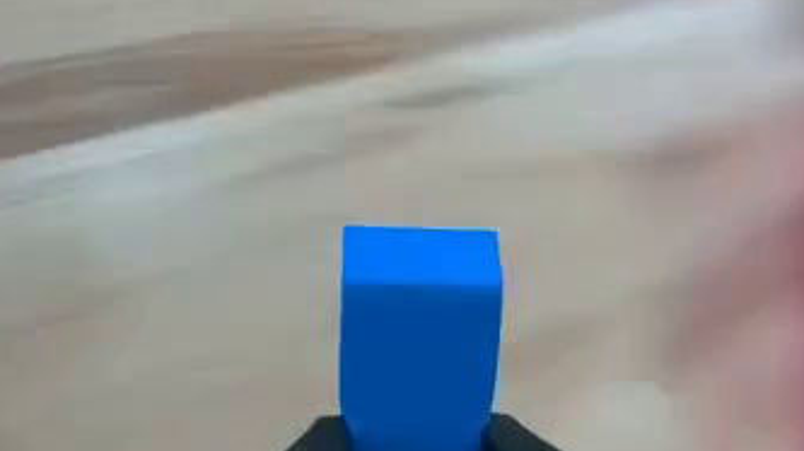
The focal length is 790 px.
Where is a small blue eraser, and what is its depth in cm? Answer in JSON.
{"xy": [423, 273], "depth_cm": 10.0}
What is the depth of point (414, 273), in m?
0.10
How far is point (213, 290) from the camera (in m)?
0.18
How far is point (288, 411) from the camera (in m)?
0.20
